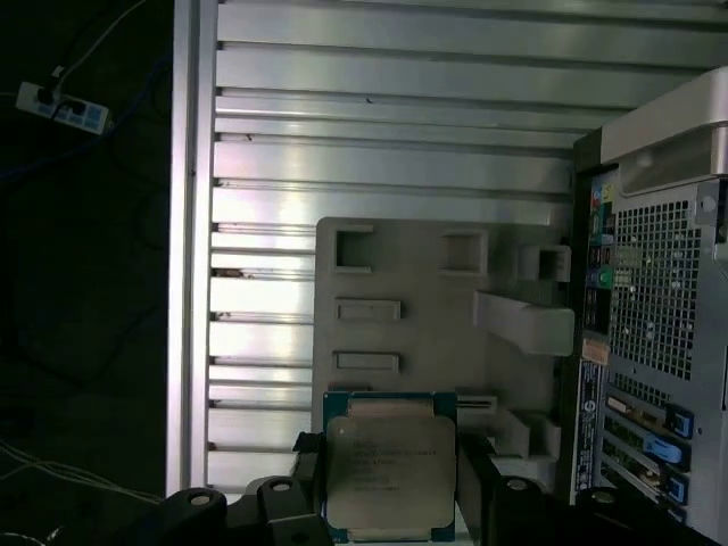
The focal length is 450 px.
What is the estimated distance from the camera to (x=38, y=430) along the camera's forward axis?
121.7 cm

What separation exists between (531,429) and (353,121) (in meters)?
0.310

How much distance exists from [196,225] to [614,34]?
409 millimetres

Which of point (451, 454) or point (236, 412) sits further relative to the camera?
point (236, 412)

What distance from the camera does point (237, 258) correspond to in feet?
1.309

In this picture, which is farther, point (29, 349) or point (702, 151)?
point (29, 349)

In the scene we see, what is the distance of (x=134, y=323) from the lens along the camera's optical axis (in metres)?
1.205

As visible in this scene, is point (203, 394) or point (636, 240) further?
point (203, 394)

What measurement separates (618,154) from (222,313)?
0.346 meters

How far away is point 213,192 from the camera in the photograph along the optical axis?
0.394 metres

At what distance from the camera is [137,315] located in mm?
1204

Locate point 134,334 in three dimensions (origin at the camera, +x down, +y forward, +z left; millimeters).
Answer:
(152, 1207, 619)

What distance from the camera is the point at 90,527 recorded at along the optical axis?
4.063ft

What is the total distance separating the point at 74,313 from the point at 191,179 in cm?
102.8

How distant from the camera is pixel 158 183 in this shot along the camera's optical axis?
1.183 meters

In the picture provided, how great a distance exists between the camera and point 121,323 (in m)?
1.203

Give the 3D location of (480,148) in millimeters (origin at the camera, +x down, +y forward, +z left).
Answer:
(-116, 401, -104)

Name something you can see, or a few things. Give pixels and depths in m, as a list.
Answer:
- cpu (391,455): 0.142 m
